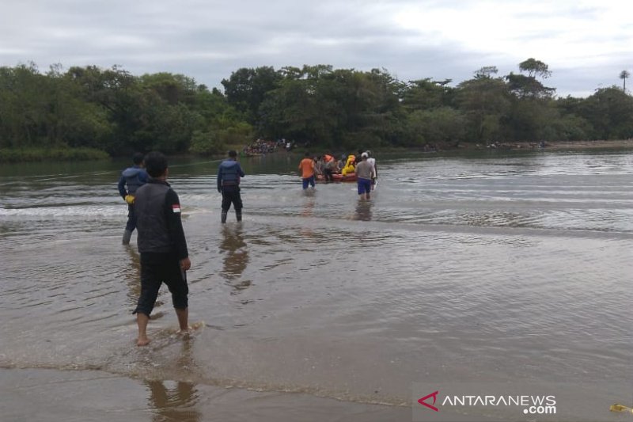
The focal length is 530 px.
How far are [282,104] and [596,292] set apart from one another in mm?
63222

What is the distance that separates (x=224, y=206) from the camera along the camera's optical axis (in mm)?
12281

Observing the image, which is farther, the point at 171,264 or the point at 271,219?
the point at 271,219

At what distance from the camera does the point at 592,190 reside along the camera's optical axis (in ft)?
59.9

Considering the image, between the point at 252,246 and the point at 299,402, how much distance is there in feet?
19.5

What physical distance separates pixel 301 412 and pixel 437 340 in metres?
1.70

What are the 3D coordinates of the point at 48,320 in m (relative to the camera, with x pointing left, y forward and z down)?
(2.85, 5.65, 1.16)

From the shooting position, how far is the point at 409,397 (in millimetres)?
3844

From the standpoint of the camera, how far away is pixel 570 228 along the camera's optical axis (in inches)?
432

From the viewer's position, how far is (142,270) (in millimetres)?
5035

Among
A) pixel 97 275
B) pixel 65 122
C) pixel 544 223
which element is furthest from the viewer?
pixel 65 122

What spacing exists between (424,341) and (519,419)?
1.33m

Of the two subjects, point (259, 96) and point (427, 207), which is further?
point (259, 96)

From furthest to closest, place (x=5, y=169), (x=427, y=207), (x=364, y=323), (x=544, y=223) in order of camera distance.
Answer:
(x=5, y=169)
(x=427, y=207)
(x=544, y=223)
(x=364, y=323)

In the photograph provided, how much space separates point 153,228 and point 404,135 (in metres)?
70.9

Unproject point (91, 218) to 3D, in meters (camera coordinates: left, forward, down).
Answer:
(5.96, 14.07, 0.19)

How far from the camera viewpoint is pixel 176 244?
484cm

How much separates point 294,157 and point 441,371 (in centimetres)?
5072

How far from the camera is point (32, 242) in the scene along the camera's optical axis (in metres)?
10.5

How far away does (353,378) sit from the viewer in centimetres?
414

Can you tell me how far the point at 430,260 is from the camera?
8.22m

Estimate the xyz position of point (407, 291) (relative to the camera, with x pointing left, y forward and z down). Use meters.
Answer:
(-1.10, 6.46, 0.98)
